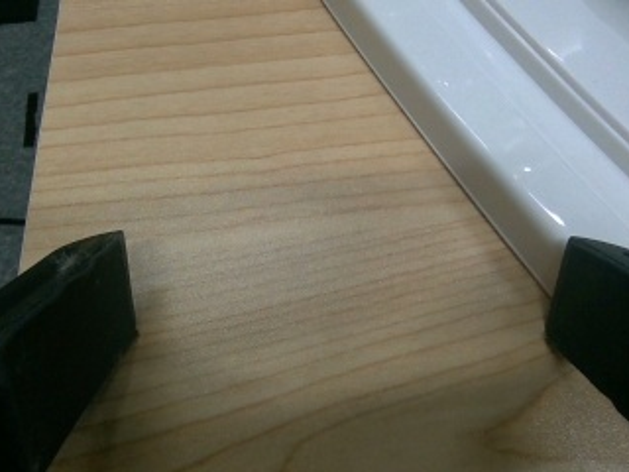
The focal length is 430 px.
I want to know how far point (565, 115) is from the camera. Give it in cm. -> 11.9 centimetres
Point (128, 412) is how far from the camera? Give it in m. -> 0.087 metres
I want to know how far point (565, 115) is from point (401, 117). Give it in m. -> 0.044 metres
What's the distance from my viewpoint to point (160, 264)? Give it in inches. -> 4.0 inches
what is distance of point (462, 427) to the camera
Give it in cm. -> 8.9 centimetres
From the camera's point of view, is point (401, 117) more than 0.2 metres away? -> No
